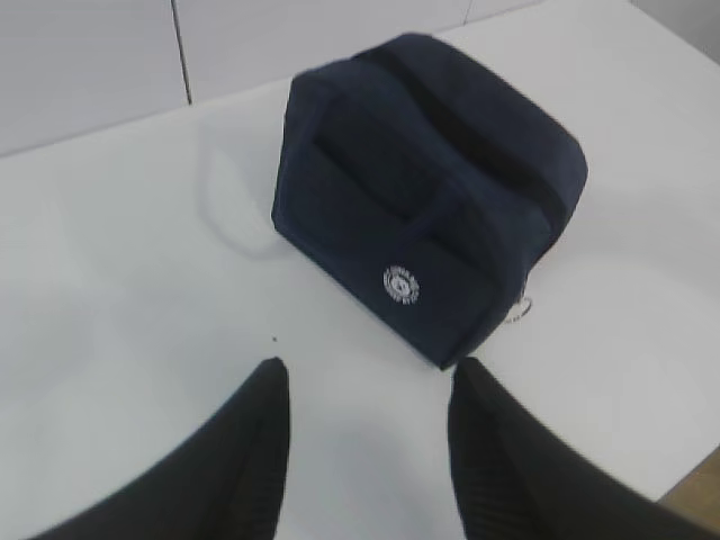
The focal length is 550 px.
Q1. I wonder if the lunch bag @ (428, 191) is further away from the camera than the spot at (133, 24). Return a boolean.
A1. False

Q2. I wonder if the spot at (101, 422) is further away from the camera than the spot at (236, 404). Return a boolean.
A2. True

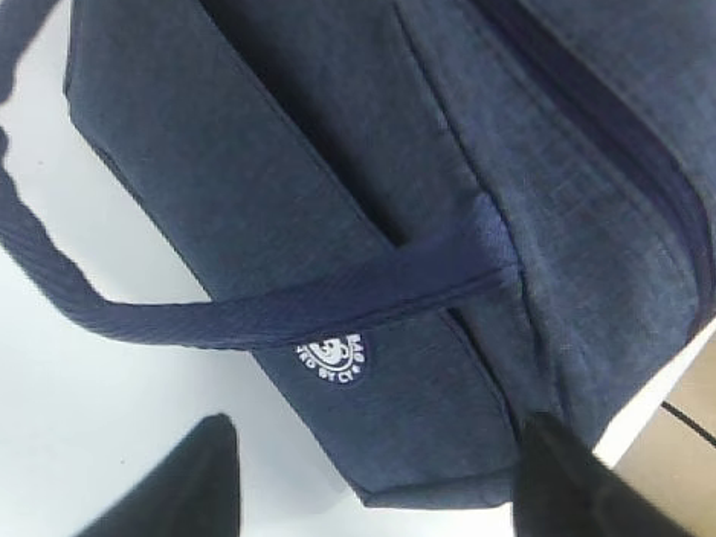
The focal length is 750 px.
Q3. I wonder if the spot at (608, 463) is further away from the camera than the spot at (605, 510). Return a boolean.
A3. True

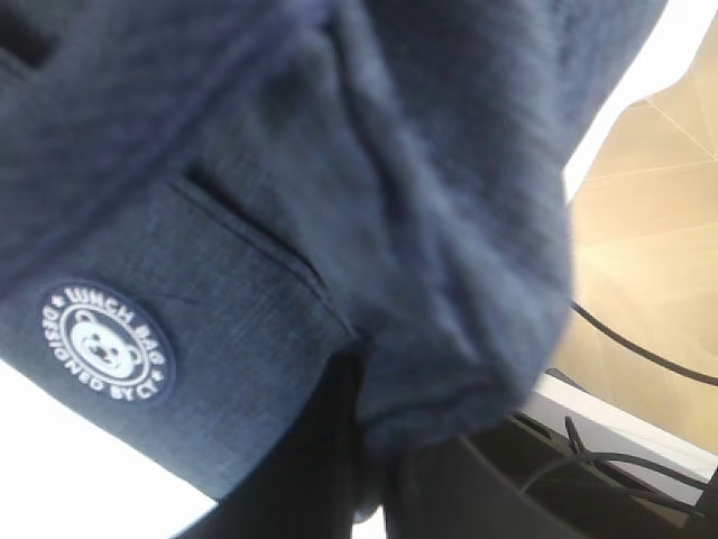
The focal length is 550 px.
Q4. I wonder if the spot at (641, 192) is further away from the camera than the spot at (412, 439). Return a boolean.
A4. True

